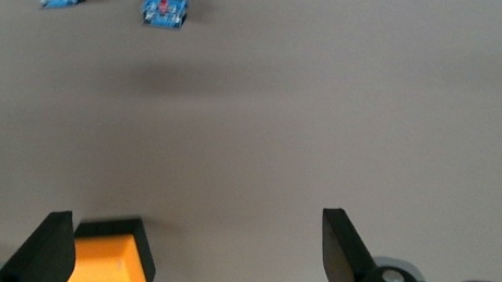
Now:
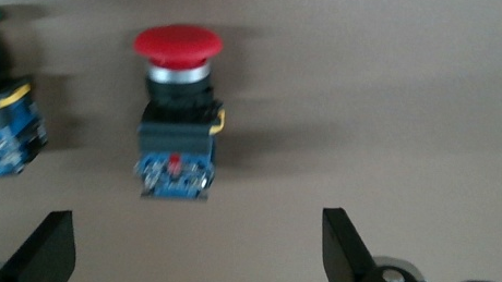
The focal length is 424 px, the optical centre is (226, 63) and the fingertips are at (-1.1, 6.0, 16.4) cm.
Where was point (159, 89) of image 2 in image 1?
out of view
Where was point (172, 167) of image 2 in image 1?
[162, 6]
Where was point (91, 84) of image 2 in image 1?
out of view
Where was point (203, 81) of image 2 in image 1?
out of view
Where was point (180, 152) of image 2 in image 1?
out of view
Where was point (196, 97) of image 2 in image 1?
out of view
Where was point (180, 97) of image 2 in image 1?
out of view
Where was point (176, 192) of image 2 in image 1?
[162, 22]
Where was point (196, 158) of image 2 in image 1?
[175, 2]
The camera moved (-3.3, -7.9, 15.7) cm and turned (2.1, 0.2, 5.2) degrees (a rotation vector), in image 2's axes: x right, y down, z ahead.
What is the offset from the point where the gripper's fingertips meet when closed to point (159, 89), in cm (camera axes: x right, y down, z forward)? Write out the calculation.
In image 1: out of view, so can't triangulate
Estimated depth ≈ 19.2 cm
Right of the camera = (x − centre x) × depth / focal length = (159 − 226) × 19.2 / 424 = -3.0 cm
Down from the camera = (y − centre y) × depth / focal length = (89 − 63) × 19.2 / 424 = 1.2 cm
From the fingertips = (right, down, depth) − fingertips = (-3.0, 1.2, 19.2) − (-1.1, 6.0, 16.4) = (-1.9, -4.8, 2.8) cm
Would the fingertips close on that exact spot? no
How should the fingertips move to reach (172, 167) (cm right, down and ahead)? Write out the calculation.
In image 1: (162, 6)
Lens distortion: small
Without the rotation = (162, 6) rotated by (-2.1, -0.2, -5.2) degrees = (157, 28)
Disparity in y = 28 − 167 = -139 px
Pixels from centre = 28 − 63 = -35 px
Depth = (focal length × move down − pixels from centre × move ahead) / disparity = (424 × (-7.9) − (-35) × 15.7) / (-139) = (-3349.6 − (-549.5)) / (-139) = -2800.1 / (-139) = 20.1 cm
Right of the camera = (x − centre x) × depth / focal length = (172 − 226) × 20.1 / 424 = -2.6 cm
Down from the camera = (y − centre y) × depth / focal length = (167 − 63) × 20.1 / 424 = 4.9 cm
From the fingertips = (right, down, depth) − fingertips = (-2.6, 4.9, 20.1) − (-1.1, 6.0, 16.4) = (-1.5, -1.1, 3.7) cm
Would the fingertips close on that exact spot? no
